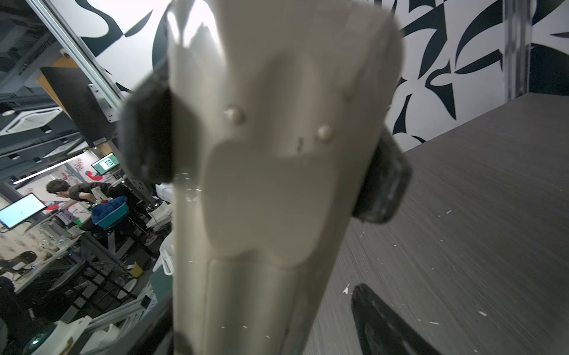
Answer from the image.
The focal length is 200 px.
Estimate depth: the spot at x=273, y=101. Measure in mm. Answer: approximately 50 mm
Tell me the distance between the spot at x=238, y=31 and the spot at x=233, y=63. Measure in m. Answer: approximately 0.006 m
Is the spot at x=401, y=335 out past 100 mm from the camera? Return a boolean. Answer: false
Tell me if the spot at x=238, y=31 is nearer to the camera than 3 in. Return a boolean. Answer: true
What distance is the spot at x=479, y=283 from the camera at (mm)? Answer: approximately 284 mm
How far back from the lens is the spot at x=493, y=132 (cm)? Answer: approximately 48.3 cm
